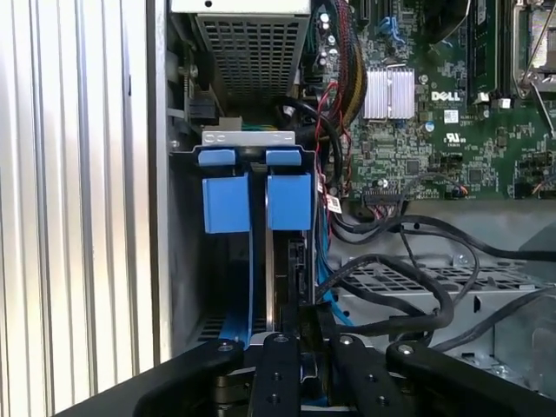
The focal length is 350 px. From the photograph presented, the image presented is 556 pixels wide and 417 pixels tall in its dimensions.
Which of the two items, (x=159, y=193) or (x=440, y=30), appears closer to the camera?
(x=159, y=193)

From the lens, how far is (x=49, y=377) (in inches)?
11.89

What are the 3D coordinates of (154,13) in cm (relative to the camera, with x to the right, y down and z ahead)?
(-5.3, -8.7, 14.7)

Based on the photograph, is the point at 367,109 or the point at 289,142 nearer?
the point at 289,142

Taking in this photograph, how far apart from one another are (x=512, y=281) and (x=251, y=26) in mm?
249

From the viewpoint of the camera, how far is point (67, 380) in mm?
303

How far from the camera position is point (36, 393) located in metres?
0.301

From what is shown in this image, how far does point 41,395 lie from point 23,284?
0.328 ft

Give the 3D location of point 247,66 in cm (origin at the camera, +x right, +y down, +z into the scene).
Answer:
(-1.9, -9.0, 21.0)

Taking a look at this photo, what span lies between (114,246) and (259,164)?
198 mm

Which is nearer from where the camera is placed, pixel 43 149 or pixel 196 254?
pixel 196 254

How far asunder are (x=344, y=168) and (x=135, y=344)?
246mm

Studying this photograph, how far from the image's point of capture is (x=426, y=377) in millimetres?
91

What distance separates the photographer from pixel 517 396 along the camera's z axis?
0.256 feet

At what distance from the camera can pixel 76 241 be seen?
30.4 cm

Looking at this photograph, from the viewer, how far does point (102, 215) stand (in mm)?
306

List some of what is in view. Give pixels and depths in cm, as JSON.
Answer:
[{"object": "disk", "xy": [294, 261], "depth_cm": 17.1}]

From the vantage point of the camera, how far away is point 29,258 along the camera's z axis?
0.301 metres
